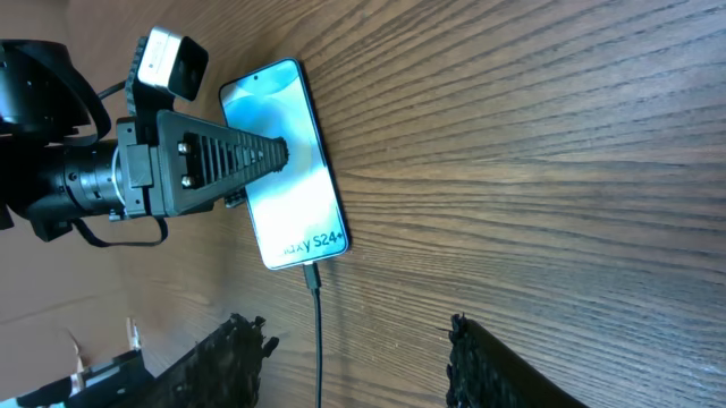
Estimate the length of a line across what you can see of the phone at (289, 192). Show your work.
Real size ≈ 16.4 cm
Endpoints: (256, 70), (308, 260)
Apparent size = √((308 - 256)² + (260 - 70)²) = 197 px
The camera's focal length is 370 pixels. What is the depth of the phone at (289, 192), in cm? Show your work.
Distance from the camera = focal length × real size / apparent size = 370 × 16.4 / 197 = 30.8 cm
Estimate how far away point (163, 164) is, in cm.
22.6
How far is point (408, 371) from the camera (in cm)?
27.4
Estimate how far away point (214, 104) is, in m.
0.397
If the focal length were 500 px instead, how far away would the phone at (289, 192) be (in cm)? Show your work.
Distance from the camera = focal length × real size / apparent size = 500 × 16.4 / 197 = 41.6 cm
